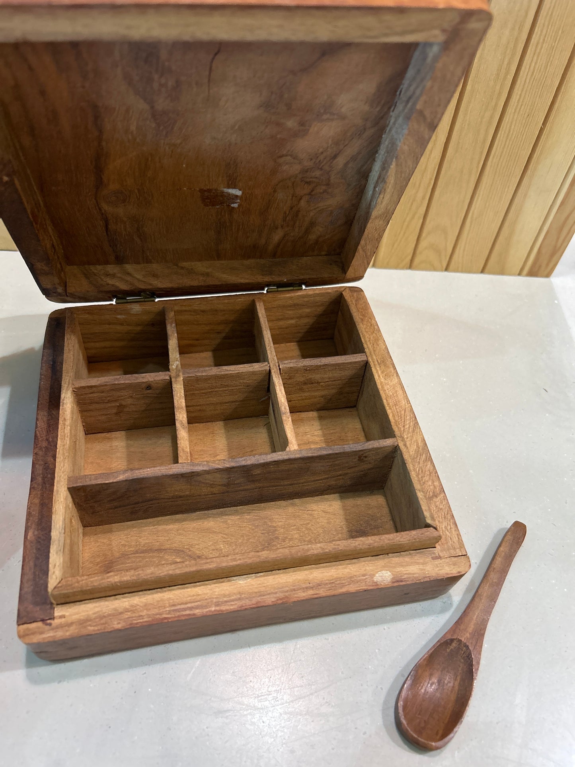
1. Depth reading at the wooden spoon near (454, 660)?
29.7 centimetres
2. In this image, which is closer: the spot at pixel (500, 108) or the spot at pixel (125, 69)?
the spot at pixel (125, 69)
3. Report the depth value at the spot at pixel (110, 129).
27.6 centimetres
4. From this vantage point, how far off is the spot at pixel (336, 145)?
29.9 centimetres
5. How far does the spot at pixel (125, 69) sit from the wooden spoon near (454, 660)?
24.9 centimetres
